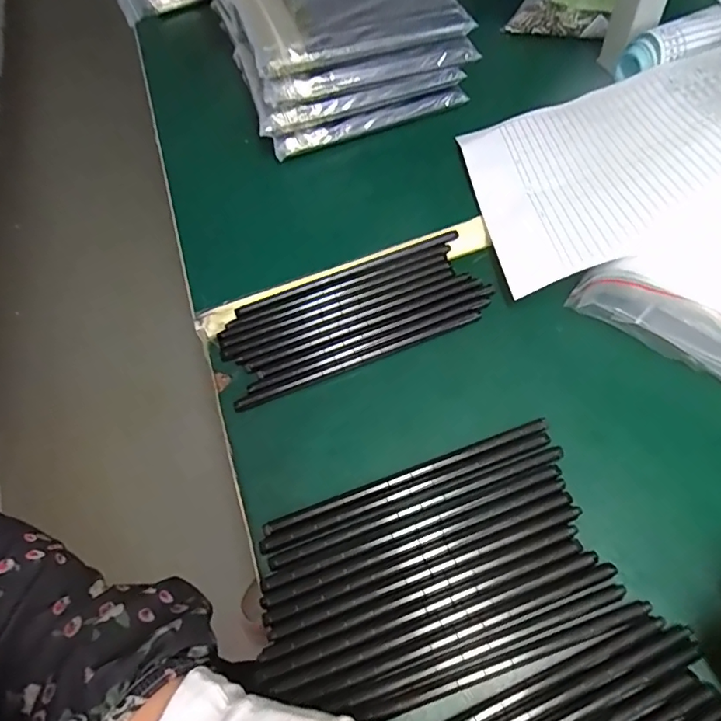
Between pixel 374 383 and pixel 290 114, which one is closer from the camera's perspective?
pixel 374 383

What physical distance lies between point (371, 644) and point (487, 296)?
0.757 feet

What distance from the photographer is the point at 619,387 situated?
333 millimetres

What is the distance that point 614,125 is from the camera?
16.44 inches

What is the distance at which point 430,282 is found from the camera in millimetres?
374

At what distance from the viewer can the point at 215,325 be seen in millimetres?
382

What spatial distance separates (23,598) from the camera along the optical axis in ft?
0.818

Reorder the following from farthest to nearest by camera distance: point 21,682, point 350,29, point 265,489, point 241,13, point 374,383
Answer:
point 241,13, point 350,29, point 374,383, point 265,489, point 21,682

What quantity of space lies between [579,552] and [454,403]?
105mm

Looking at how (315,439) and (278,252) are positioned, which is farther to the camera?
(278,252)

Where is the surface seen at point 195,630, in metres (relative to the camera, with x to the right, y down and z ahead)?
(-0.081, 0.132, 0.253)

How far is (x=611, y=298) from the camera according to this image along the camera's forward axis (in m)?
0.339

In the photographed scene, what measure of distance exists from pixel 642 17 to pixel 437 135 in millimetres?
198

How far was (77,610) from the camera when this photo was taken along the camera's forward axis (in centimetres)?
24.4

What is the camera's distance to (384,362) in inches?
13.59

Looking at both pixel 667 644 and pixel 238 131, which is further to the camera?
pixel 238 131

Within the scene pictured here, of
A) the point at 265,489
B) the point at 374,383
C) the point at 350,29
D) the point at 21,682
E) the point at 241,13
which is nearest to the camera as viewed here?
the point at 21,682

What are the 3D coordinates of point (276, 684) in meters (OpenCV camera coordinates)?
(-0.040, 0.155, 0.248)

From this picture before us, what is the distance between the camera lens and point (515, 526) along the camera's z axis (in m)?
0.279

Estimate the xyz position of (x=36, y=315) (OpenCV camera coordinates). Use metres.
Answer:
(-0.957, -0.132, 1.527)

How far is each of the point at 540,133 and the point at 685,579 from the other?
353 millimetres

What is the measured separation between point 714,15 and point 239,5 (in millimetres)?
428

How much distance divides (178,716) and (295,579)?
3.08 inches
